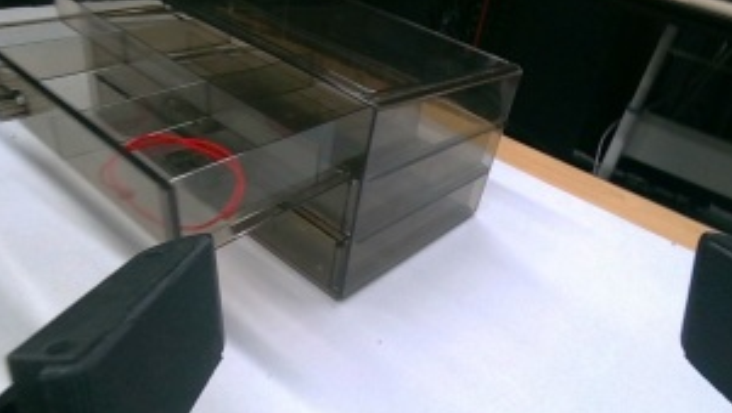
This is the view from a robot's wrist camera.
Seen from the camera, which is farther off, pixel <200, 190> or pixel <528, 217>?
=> pixel <528, 217>
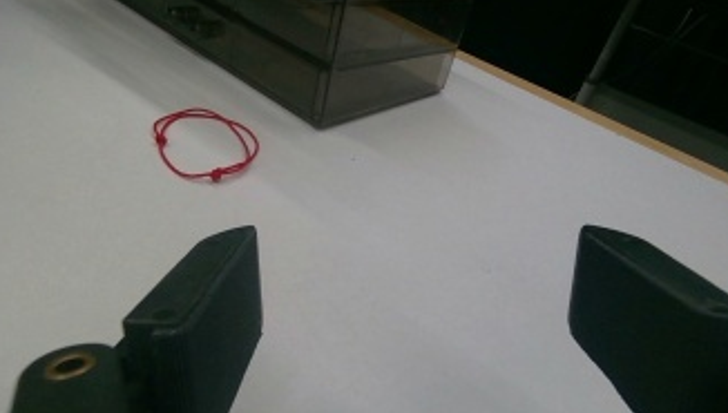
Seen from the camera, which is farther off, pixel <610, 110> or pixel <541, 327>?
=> pixel <610, 110>
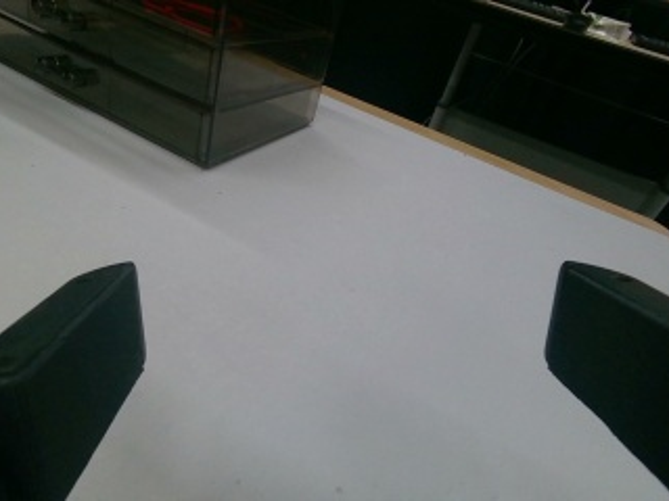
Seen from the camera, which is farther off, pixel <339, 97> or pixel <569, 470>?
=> pixel <339, 97>
